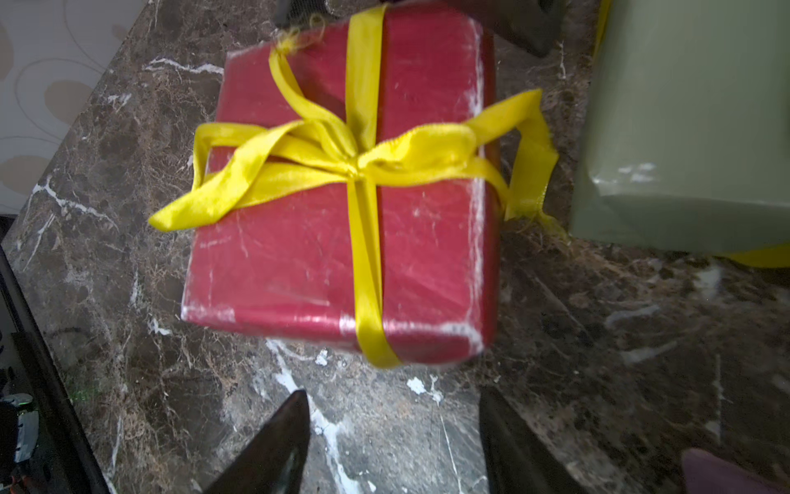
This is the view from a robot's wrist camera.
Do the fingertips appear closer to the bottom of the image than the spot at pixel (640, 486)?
no

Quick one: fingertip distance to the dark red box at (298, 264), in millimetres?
approx 56 mm

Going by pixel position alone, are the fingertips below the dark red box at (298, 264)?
yes

